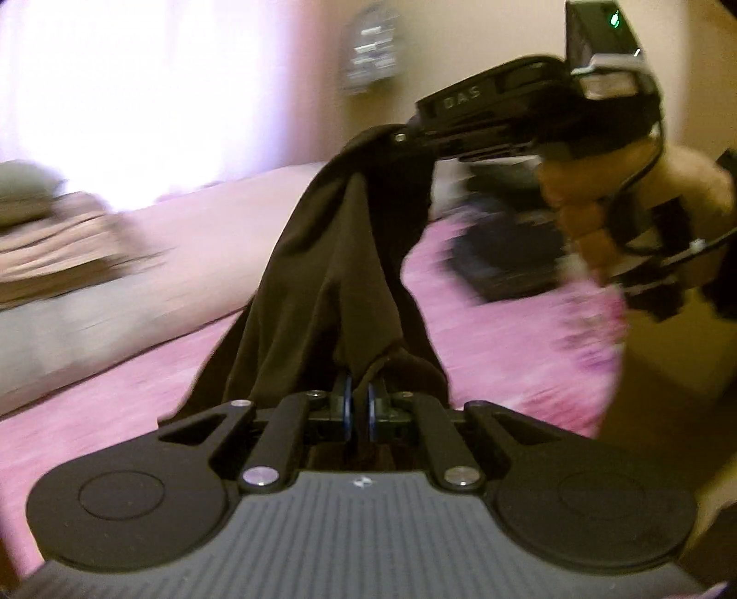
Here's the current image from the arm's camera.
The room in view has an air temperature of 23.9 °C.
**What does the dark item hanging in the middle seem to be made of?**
It seems to be made of soft fabric.

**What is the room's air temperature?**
The room's air temperature is 23.9 °C.

**Work out how far the pink bedspread at pixel x=137, y=396 is from the camera's viewpoint. Reply in plain English.**
I'd say 20.0 in.

**Tell me the distance from the viewpoint to the point at x=179, y=127. Reply in plain English.**
The camera is 60.1 in from the point at x=179, y=127.

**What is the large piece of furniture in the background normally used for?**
Sleeping or resting

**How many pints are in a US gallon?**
There are 8 US pints in a US gallon.

**What's the range from the camera to the point at x=452, y=433? Reply in plain English.**
Roughly 3.1 in from the viewpoint.

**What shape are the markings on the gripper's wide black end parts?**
Round, like ovals

